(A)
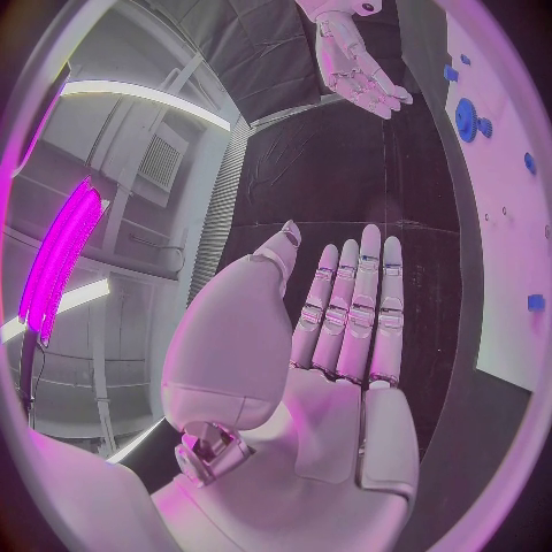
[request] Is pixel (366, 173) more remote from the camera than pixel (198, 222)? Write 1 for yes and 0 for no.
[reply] 0
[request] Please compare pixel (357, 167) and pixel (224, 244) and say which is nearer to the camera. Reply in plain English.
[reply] Looks like pixel (357, 167).
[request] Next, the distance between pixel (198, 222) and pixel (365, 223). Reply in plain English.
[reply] Looks like 1.457 meters.
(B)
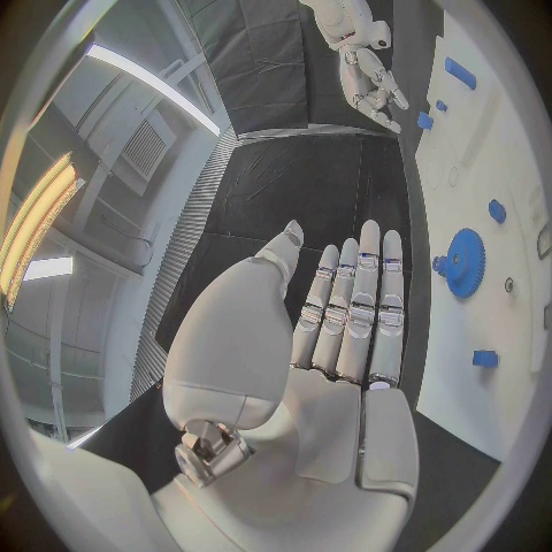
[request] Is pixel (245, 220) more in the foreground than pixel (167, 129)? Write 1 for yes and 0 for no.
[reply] 1
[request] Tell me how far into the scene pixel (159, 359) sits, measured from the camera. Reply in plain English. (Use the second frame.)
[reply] Maybe 0.875 meters.
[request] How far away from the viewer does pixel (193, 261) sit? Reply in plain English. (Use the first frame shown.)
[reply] That's 1.344 meters.
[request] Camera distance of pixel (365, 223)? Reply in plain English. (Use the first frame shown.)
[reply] It's roughly 0.611 meters from the lens.
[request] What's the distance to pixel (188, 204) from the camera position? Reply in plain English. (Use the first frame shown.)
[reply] Depth: 1.526 meters.
